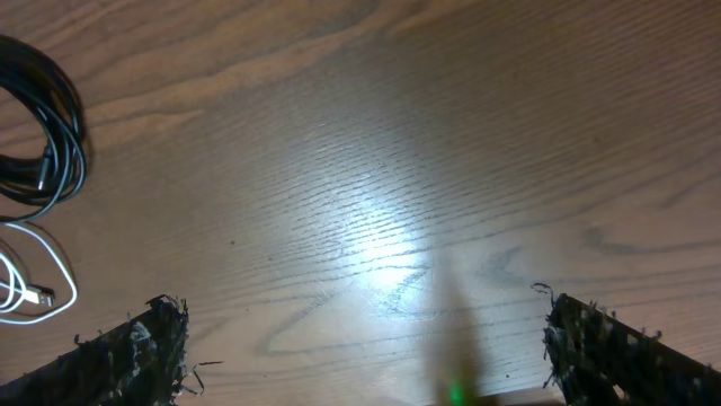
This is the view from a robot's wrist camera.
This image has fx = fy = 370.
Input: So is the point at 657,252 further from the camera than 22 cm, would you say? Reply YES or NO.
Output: YES.
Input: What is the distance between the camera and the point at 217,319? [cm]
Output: 34.8 cm.
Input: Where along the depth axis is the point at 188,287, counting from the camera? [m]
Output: 0.334 m.
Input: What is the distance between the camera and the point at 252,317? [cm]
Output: 34.3 cm.
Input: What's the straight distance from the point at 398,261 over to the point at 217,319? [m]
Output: 0.185 m.
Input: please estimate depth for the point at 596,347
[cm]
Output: 7.6 cm.
